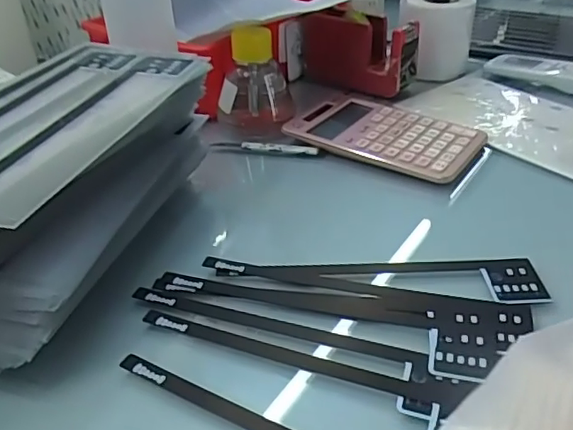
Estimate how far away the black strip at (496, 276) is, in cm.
40.0
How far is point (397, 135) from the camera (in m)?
0.551
